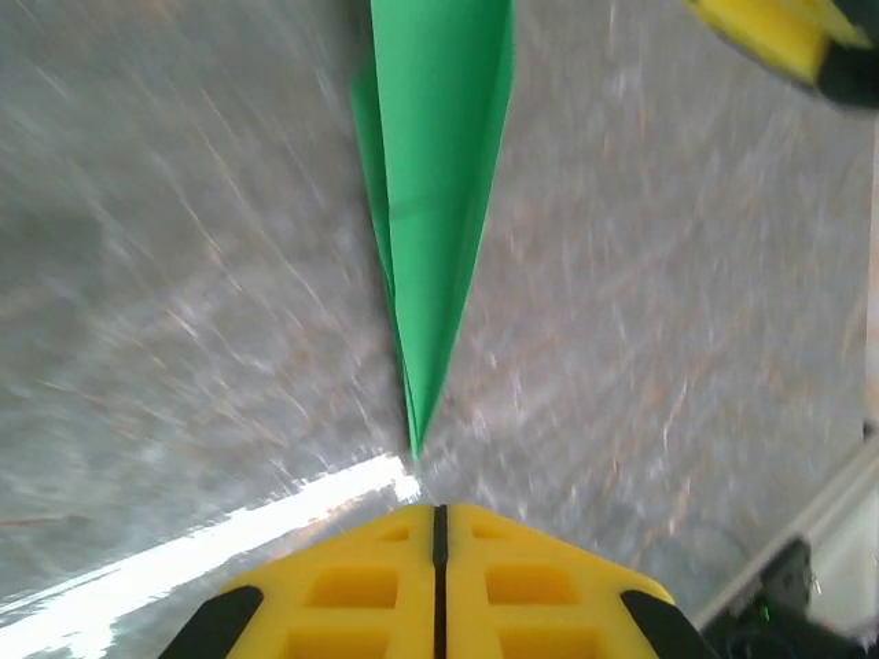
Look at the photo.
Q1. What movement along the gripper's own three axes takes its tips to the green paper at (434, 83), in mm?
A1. Left by 3 mm, up by 68 mm, forward by 143 mm.

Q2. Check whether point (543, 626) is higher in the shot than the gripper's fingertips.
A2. No.

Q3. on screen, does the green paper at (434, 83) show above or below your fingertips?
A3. Above.

